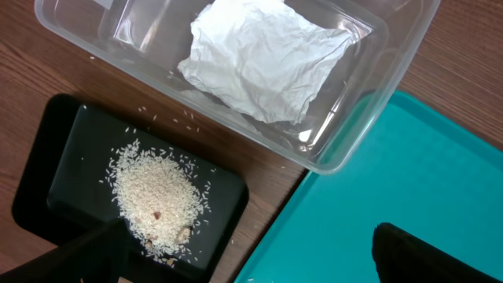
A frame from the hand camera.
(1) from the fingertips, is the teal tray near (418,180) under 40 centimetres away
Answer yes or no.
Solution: Yes.
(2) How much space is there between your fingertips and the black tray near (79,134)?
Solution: About 35.1 centimetres.
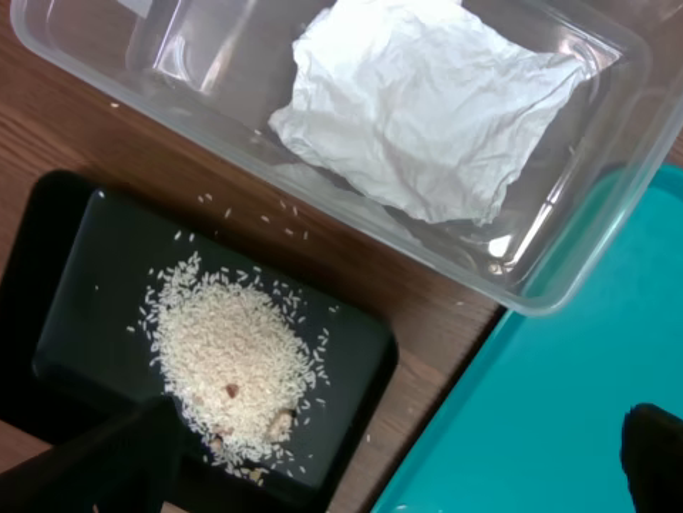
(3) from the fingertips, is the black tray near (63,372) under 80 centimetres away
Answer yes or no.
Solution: Yes.
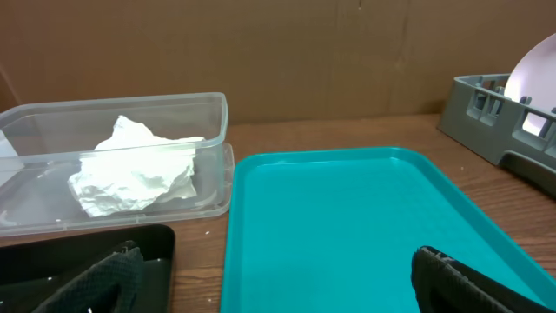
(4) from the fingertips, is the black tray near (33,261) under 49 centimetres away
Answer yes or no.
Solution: Yes.
